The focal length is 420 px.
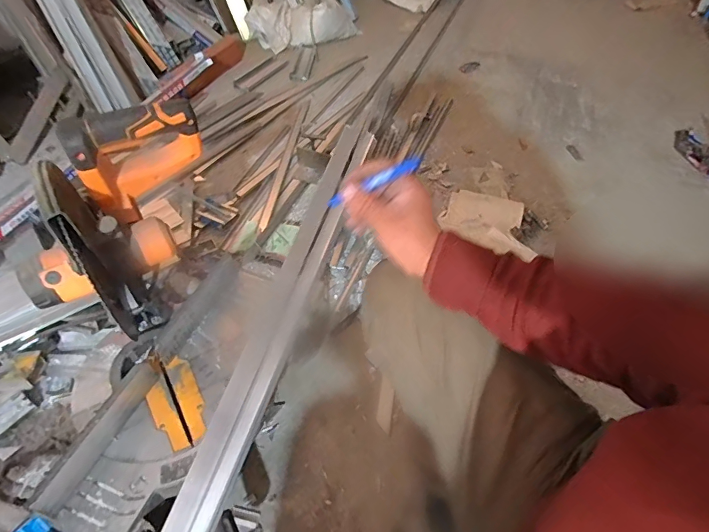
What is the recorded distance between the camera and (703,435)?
0.196 metres

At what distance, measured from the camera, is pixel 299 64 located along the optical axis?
1.754 m

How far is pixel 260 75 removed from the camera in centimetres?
168.9

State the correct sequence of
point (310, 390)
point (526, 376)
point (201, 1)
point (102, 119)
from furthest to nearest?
point (201, 1) → point (310, 390) → point (102, 119) → point (526, 376)

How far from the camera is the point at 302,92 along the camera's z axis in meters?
1.622

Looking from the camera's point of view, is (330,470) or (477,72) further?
(477,72)

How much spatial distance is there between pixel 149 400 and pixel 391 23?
7.083ft

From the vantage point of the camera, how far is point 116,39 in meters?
1.464

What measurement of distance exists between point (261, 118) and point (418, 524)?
1317 mm

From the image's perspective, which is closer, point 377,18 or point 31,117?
point 31,117

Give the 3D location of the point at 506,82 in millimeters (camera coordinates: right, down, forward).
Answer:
(648, -777, 1754)

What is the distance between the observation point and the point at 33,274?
0.687 m

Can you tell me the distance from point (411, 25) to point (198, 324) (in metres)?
2.003

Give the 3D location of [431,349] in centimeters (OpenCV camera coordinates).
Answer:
(8.6, 9.2, 46.2)

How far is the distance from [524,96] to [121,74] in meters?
1.490

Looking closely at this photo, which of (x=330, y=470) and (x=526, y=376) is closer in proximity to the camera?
(x=526, y=376)

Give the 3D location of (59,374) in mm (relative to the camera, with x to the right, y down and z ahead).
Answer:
(-609, 224, 882)

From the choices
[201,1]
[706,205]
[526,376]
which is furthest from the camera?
[201,1]

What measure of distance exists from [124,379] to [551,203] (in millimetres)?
1200

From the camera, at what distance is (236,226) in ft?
3.797

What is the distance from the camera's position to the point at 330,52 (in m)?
1.845

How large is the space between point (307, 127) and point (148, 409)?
3.321ft

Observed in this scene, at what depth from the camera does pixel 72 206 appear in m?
0.530
